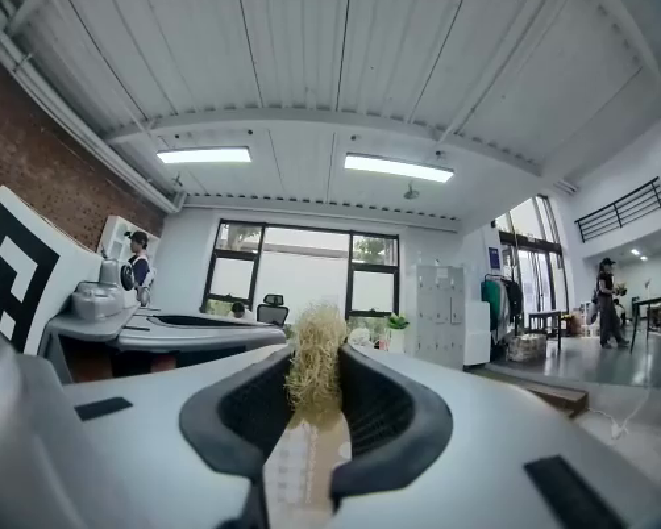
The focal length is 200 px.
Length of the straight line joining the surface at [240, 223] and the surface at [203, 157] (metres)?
~1.94 m
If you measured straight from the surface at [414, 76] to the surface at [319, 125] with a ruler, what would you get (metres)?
~0.95 m
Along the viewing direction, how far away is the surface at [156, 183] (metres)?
~2.77 m
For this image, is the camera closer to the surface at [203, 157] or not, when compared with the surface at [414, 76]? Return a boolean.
false
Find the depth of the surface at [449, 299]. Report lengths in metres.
~2.92 m
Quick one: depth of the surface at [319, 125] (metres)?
~1.60 m
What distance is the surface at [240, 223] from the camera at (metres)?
~3.64 m
